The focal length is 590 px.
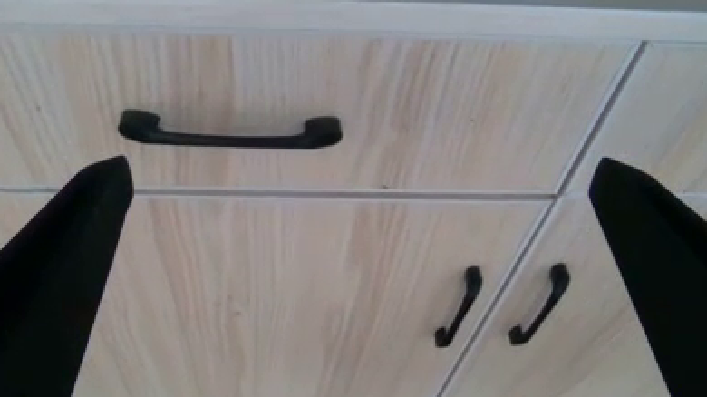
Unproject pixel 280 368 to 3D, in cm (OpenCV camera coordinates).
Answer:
(-7.5, 17.8, 62.9)

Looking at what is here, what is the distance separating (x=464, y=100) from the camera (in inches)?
14.03

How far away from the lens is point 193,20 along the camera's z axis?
0.300 m

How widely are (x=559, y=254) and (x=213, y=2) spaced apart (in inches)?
13.08

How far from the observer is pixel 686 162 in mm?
411

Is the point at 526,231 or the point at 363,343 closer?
the point at 526,231

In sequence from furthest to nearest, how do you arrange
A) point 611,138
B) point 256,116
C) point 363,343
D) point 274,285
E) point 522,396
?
point 522,396 > point 363,343 > point 274,285 > point 611,138 > point 256,116

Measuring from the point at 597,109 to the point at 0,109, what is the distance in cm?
34.8

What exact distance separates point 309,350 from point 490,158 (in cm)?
29.8

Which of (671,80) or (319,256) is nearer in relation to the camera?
(671,80)

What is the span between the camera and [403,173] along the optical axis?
40.1cm

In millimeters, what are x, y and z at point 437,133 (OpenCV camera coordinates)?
(53, -39, 375)

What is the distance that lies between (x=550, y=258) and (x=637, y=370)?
283mm

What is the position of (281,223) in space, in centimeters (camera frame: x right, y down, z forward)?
(-5.0, 1.9, 43.6)

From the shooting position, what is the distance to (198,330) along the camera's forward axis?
0.554m

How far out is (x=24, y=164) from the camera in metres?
0.372

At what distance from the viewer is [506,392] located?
2.319 feet

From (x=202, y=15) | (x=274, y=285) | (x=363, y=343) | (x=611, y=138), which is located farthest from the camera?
(x=363, y=343)

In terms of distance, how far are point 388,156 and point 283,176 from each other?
70 millimetres

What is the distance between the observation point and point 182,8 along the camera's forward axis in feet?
0.965

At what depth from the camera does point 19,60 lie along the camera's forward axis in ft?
1.025

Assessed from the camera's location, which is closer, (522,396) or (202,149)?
(202,149)

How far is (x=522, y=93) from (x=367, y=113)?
0.295 feet
